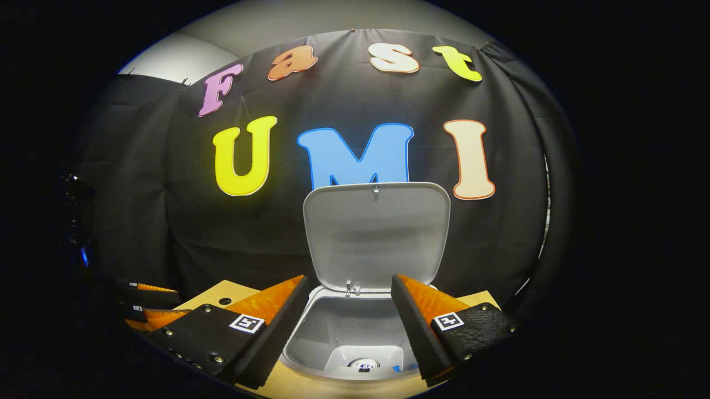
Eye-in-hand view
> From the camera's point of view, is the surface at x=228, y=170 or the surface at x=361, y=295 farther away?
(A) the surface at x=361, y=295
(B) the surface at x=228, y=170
(B) the surface at x=228, y=170
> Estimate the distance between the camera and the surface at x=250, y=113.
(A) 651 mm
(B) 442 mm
(B) 442 mm
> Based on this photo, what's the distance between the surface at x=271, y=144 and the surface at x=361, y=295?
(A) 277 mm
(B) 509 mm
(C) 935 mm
(B) 509 mm
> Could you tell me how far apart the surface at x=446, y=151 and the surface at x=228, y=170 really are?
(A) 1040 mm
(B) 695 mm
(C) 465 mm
(B) 695 mm
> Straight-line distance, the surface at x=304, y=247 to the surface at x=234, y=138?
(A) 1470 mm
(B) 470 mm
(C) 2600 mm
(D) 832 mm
(B) 470 mm
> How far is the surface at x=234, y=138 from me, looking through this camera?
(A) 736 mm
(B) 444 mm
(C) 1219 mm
(B) 444 mm
